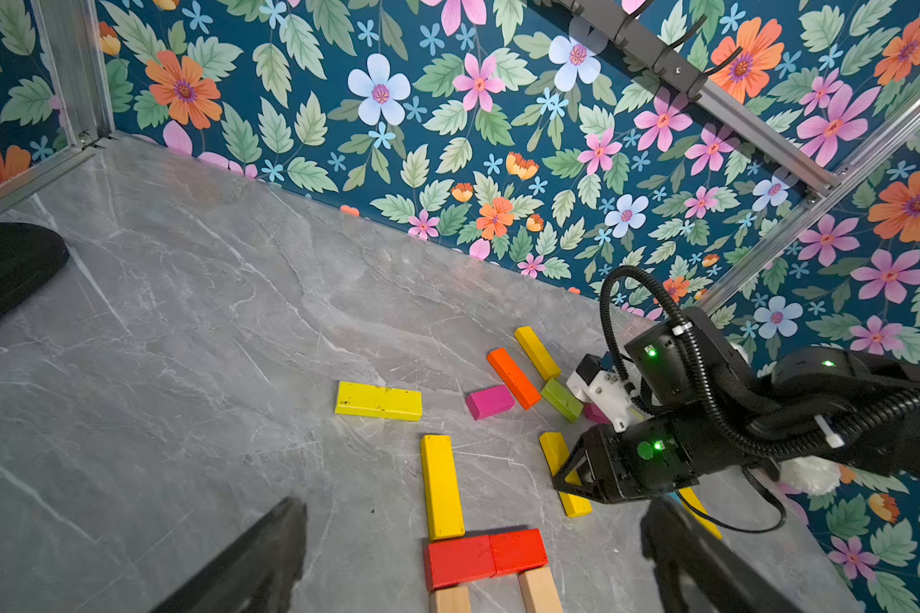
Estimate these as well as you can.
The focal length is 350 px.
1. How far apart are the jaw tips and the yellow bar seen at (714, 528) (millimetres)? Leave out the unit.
54
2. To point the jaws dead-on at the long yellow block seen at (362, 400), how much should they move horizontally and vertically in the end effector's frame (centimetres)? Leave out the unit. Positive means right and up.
[-12.4, -14.8]
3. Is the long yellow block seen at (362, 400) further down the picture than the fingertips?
no
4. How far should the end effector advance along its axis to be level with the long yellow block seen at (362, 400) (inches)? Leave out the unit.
8.7
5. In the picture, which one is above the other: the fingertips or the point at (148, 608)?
the fingertips
